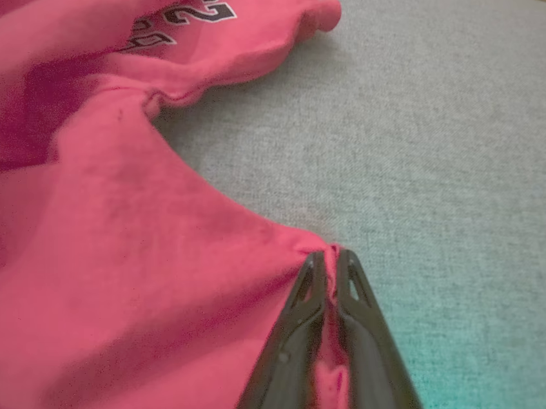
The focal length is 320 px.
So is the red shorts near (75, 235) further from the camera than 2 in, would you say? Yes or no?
yes
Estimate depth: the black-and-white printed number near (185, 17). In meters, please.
about 0.161 m
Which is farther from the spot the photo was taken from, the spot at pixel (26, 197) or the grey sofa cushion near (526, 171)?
the grey sofa cushion near (526, 171)
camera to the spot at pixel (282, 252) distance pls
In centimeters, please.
about 10.2 cm
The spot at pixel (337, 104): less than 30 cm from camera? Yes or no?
yes
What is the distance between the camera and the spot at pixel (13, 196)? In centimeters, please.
about 9.8 cm
